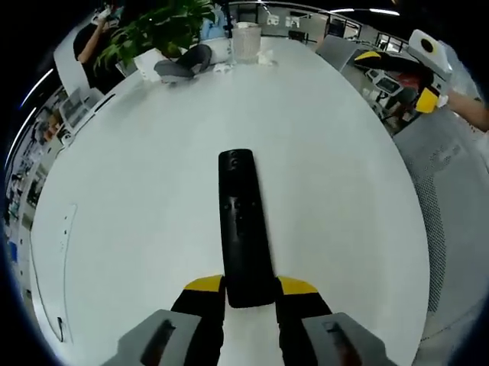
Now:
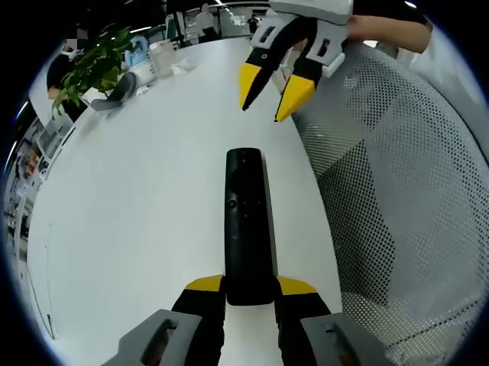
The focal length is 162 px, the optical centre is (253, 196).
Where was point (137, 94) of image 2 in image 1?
[215, 71]
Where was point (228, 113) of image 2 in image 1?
[357, 132]
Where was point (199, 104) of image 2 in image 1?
[320, 108]
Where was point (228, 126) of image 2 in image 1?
[363, 146]
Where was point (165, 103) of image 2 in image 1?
[272, 92]
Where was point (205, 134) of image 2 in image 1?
[349, 148]
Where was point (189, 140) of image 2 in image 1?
[336, 150]
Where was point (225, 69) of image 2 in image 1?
[317, 75]
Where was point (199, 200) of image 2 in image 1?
[367, 216]
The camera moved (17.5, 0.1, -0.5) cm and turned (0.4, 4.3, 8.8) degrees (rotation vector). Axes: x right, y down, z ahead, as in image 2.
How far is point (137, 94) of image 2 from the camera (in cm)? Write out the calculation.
Same point in image 1: (215, 71)
Lens distortion: too large to triangulate
Estimated depth ≈ 32.3 cm
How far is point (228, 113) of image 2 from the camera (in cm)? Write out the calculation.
Same point in image 1: (357, 132)
Lens distortion: too large to triangulate
Estimated depth ≈ 22.8 cm
